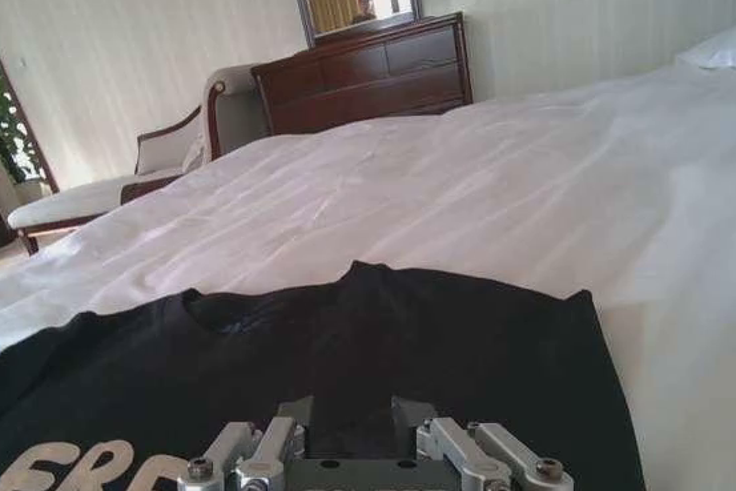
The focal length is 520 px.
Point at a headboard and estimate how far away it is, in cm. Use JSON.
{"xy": [409, 68], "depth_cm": 267.5}
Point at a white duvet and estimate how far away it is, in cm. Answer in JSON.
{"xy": [619, 190], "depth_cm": 48.8}
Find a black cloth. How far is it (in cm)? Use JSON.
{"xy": [155, 377], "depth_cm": 35.3}
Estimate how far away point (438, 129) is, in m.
1.01
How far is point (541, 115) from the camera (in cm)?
92.1
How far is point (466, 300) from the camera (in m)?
0.37
